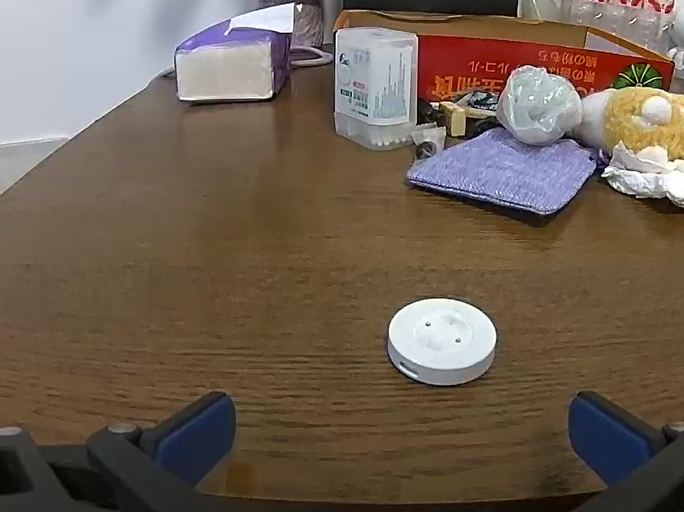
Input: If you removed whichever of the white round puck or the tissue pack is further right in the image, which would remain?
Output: The tissue pack.
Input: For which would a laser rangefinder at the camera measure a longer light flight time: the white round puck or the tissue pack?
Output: The tissue pack.
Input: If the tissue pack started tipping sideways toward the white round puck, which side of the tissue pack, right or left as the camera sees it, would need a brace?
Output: Right.
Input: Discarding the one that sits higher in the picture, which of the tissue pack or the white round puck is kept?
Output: The white round puck.
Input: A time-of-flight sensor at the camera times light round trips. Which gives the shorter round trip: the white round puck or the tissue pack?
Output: The white round puck.
